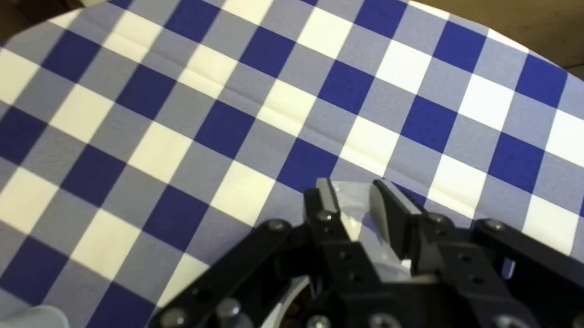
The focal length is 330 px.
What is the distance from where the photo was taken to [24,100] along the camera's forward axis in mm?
308

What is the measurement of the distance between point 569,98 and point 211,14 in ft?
1.145

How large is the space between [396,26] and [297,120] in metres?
0.139

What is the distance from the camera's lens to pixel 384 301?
0.078m

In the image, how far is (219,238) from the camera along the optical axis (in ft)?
0.907

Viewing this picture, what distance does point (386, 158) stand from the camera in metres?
0.295

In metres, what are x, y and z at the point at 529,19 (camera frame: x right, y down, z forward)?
(0.876, -0.531, 1.230)

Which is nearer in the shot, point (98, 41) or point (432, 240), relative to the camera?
point (432, 240)

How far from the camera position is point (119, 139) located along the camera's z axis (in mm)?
299

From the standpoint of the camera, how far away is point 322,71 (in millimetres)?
317

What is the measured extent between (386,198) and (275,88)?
189 millimetres

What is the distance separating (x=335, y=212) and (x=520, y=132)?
0.847ft

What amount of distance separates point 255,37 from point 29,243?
0.265 m

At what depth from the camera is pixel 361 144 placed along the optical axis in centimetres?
29.9

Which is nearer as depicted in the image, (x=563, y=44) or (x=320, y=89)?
(x=320, y=89)

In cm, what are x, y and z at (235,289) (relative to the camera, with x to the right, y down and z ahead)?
(-1.5, 3.4, 9.1)

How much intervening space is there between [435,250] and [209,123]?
24.2cm

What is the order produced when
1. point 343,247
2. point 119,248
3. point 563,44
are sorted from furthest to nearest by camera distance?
point 563,44
point 119,248
point 343,247

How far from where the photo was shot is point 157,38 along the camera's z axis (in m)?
0.325

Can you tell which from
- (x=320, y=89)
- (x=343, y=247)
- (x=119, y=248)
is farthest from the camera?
(x=320, y=89)

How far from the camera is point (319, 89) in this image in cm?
31.2

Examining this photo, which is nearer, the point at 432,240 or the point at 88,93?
the point at 432,240

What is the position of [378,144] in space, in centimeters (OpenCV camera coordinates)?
(7.7, -1.7, 29.8)
